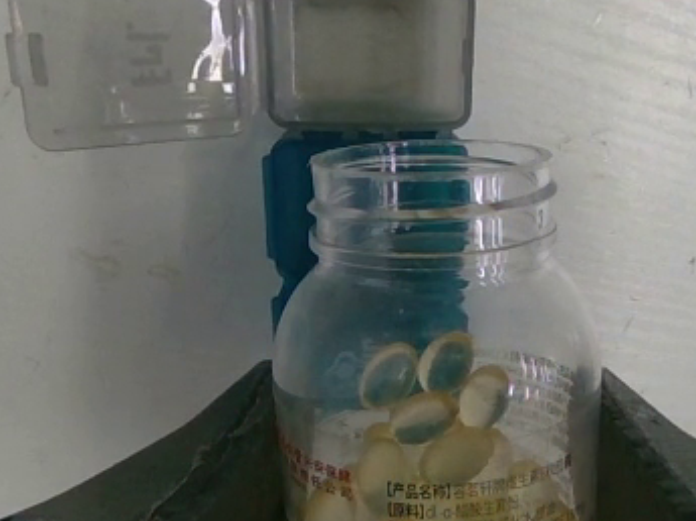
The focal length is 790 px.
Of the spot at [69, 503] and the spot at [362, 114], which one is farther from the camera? Looks like the spot at [362, 114].
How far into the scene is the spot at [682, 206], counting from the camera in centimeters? That's 17.6 cm.
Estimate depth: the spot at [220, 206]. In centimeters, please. About 17.9 cm from the camera.
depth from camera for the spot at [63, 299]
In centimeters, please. About 18.7 cm from the camera.
